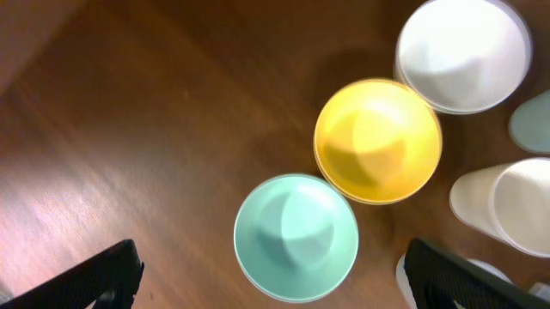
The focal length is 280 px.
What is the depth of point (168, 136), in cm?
34.1
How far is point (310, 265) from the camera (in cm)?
31.0
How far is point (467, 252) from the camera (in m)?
0.30
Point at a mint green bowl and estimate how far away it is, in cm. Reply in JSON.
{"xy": [296, 234], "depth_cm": 31.6}
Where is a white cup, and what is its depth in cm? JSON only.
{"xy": [516, 185], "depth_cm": 24.7}
